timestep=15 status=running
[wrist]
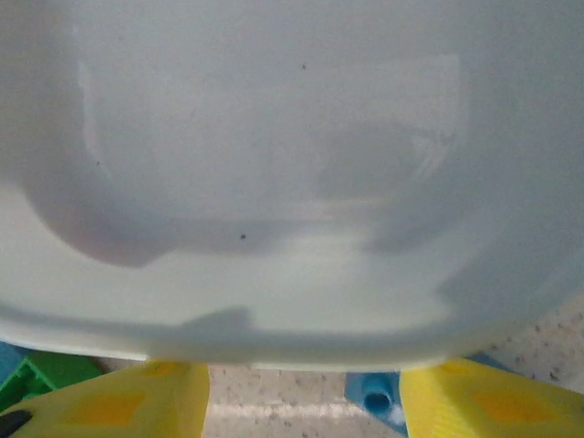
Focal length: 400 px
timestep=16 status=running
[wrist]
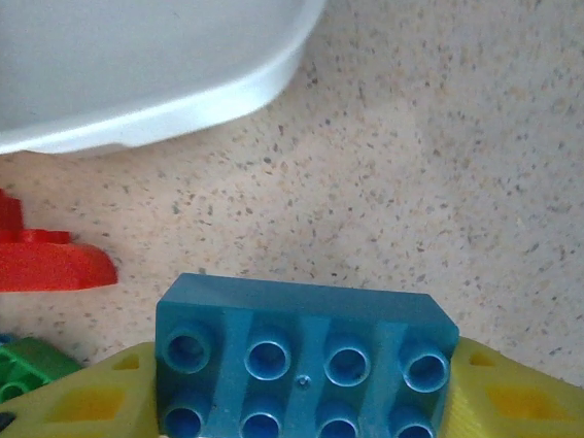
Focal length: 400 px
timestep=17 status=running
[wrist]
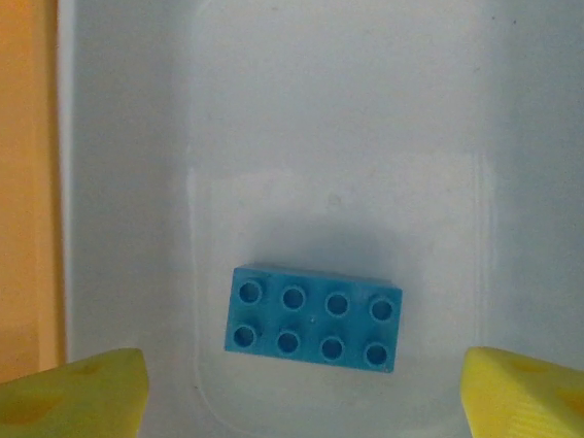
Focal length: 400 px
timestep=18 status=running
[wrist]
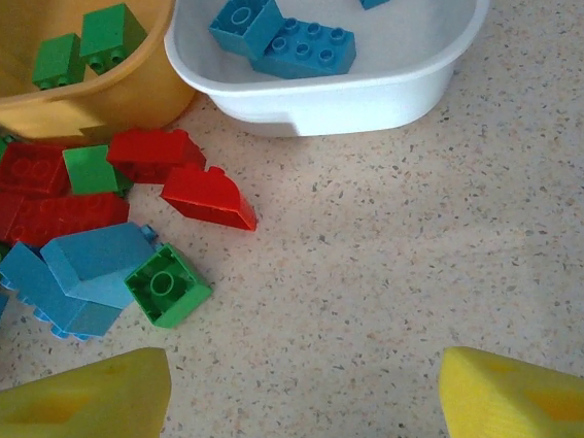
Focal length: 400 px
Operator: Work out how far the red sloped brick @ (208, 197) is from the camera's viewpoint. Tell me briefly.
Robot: Estimated at 21.3 cm.
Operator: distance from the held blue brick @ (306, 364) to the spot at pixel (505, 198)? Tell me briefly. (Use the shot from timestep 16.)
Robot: Looks like 14.2 cm.
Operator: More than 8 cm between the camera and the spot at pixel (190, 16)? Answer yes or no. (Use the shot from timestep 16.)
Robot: Yes
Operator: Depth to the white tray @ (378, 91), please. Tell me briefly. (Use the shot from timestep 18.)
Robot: Looks like 18.9 cm.
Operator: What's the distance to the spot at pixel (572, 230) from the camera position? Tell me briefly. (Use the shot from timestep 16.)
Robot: That's 17.9 cm.
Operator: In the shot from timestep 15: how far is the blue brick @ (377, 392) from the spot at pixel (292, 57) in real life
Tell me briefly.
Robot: It comes to 10.8 cm.
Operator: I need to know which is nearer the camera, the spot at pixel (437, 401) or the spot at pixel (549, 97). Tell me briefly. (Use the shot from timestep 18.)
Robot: Going with the spot at pixel (437, 401).
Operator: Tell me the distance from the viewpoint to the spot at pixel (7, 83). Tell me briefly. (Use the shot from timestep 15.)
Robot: Looks like 12.9 cm.
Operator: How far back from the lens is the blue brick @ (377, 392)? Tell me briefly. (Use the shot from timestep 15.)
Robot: That's 11.9 cm.
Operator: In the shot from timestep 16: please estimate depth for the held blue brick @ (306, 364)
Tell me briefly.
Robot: About 8.2 cm from the camera.
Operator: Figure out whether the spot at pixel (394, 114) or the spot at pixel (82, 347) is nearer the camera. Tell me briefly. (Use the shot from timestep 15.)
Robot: The spot at pixel (82, 347) is in front.
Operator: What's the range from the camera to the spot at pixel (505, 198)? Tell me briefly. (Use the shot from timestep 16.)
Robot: The spot at pixel (505, 198) sits about 18.1 cm away.
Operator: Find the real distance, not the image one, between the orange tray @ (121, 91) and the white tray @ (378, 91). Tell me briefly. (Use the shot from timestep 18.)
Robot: That's roughly 13.8 cm.
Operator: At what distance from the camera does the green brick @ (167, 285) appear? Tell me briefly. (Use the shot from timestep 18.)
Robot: The depth is 22.1 cm.
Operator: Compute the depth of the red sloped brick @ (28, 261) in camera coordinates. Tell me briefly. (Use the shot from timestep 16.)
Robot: About 15.6 cm from the camera.
